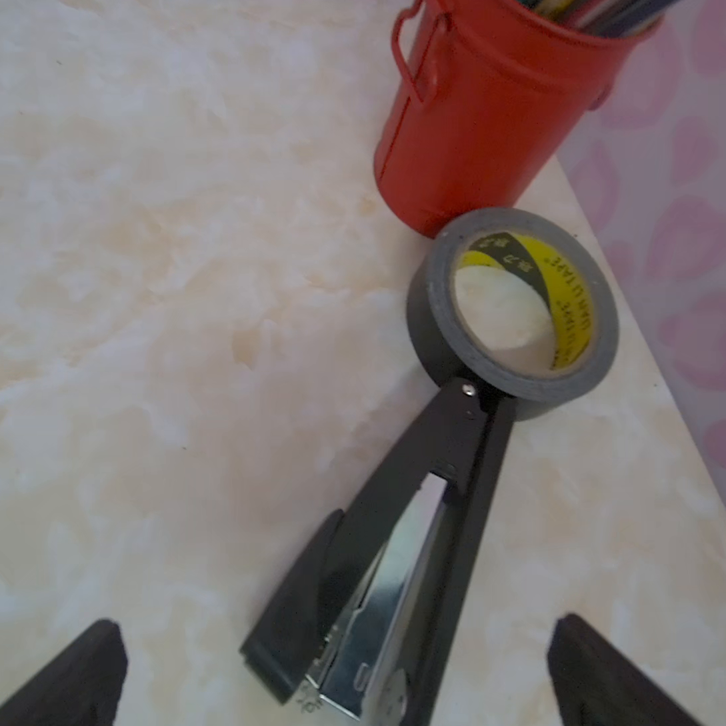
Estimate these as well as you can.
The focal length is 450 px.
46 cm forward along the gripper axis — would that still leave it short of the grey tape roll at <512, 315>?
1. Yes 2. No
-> 2
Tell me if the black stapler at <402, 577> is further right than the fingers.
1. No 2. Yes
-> 2
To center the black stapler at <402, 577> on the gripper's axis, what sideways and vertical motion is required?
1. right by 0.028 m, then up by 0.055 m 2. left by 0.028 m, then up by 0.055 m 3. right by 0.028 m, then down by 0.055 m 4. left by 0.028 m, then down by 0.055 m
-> 3
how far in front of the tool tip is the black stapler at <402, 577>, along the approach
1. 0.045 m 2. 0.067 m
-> 2
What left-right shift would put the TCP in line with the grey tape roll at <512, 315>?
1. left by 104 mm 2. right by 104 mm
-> 2
